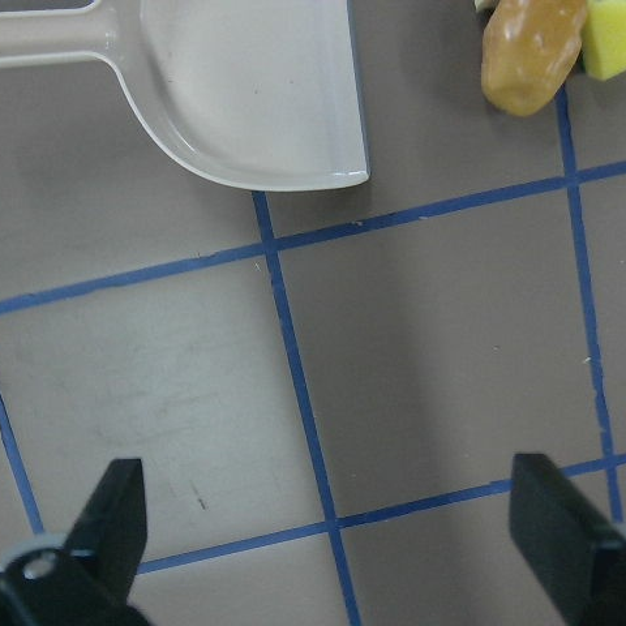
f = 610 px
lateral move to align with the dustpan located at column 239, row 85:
Left 51 mm.
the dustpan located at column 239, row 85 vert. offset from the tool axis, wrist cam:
Up 140 mm.
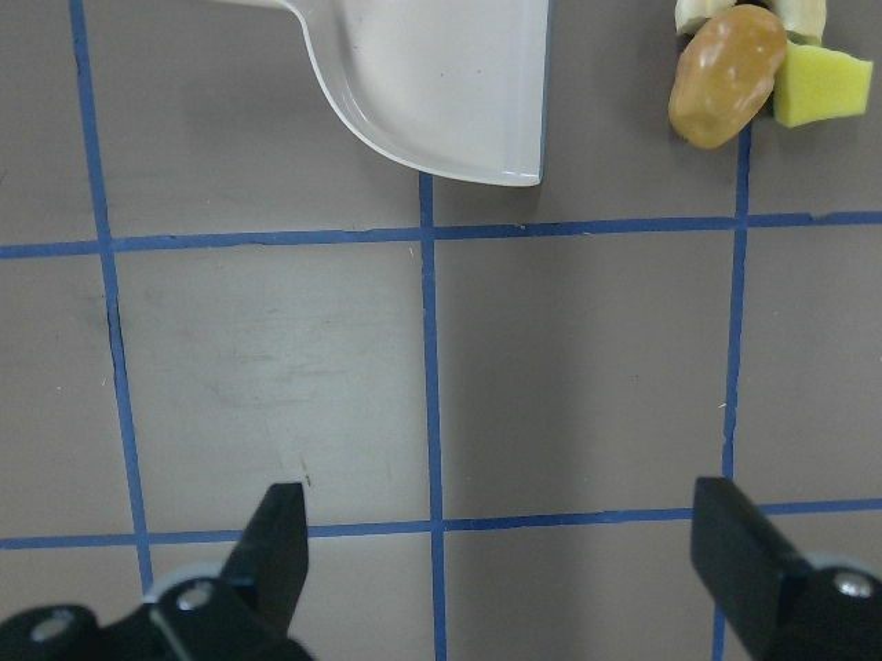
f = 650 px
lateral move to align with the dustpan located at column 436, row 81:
Left 31 mm.
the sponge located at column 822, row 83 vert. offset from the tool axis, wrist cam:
Up 146 mm.
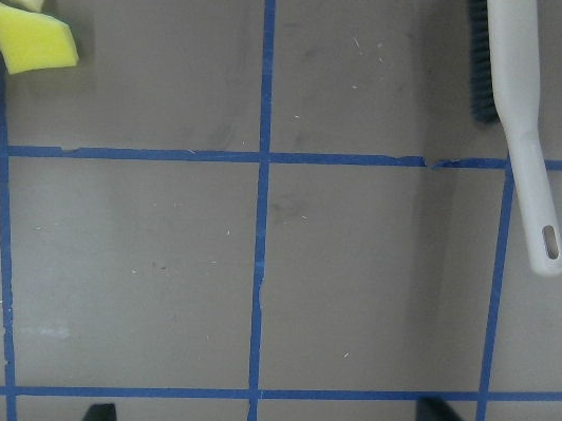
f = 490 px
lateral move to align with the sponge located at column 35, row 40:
Left 174 mm.
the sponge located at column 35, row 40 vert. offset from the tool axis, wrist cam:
Up 194 mm.
